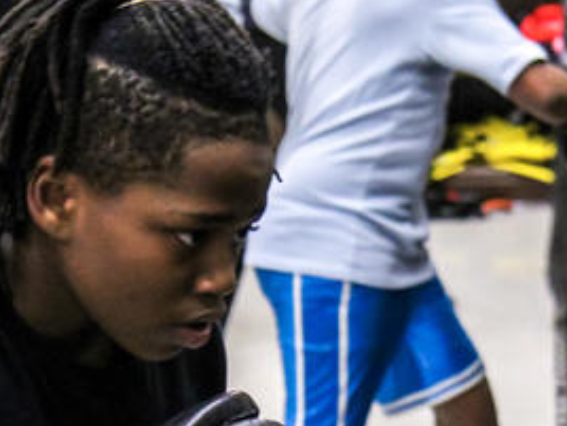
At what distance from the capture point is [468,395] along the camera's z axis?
104 inches

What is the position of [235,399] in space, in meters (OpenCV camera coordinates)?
(-0.04, 0.14, 1.20)

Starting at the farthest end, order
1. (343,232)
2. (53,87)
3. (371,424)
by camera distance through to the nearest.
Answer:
(371,424), (343,232), (53,87)

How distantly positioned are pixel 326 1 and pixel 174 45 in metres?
1.47

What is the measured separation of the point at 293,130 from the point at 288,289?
28 cm

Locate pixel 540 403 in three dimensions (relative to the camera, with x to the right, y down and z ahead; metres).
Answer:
(0.66, 0.49, 4.07)

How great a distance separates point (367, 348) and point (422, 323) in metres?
0.12

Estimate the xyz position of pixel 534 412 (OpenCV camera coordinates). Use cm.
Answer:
(63, 50, 400)

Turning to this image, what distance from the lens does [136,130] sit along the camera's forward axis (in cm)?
114

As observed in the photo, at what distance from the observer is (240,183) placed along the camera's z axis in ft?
3.75

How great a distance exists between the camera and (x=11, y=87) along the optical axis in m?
1.21

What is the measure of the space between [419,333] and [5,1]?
13.6 feet

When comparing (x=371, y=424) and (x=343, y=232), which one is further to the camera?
(x=371, y=424)

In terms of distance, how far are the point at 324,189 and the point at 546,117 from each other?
0.38m

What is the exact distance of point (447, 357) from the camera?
262 cm

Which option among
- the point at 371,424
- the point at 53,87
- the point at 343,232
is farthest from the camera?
the point at 371,424

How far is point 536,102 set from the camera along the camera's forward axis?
8.34 ft

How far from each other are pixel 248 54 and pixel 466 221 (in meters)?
5.26

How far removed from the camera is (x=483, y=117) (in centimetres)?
698

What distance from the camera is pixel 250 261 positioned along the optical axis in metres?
2.56

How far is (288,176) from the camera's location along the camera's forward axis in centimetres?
256

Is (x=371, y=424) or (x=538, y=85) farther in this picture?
(x=371, y=424)
